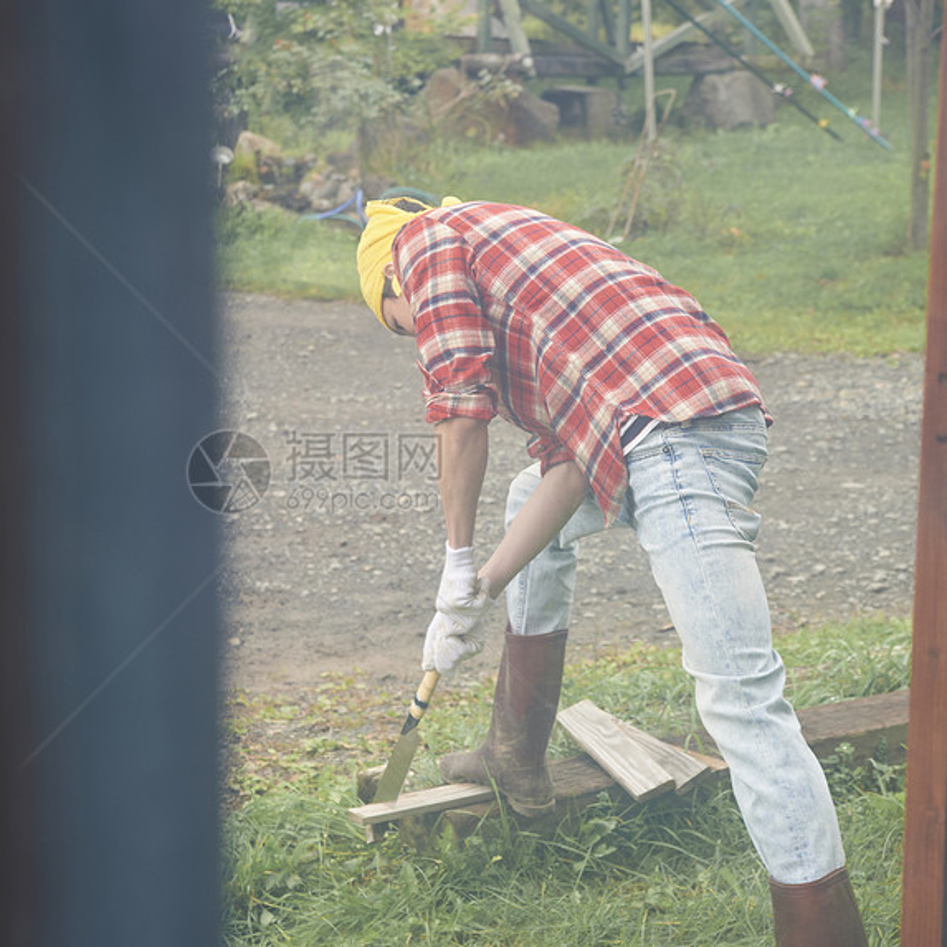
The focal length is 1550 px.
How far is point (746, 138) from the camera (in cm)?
299.2
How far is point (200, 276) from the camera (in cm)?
284.1
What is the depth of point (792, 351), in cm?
302.6
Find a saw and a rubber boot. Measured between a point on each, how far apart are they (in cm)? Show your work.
Saw: at (407, 741), depth ≈ 307.2 cm
Rubber boot: at (518, 724), depth ≈ 309.3 cm
Gap across the image ≈ 22.4 cm
Depth gap = 309.3 − 307.2 = 2.1 cm
Total distance = √(gap across the image² + depth gap²) = √(22.4² + 2.1²) = 22.5 cm
